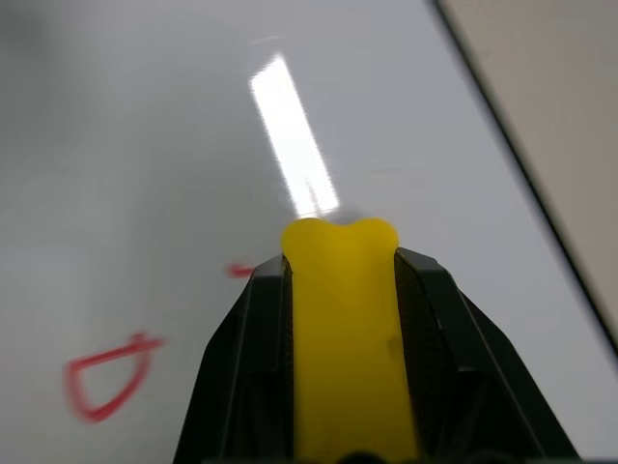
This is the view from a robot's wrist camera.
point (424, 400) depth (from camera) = 7.3 cm.
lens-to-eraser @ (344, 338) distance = 8.1 cm.
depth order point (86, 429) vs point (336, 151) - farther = Point (336, 151).
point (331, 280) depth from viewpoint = 8.9 cm.
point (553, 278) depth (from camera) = 11.3 cm.
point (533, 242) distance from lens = 11.5 cm.
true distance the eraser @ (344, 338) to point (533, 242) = 7.3 cm.
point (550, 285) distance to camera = 11.2 cm.
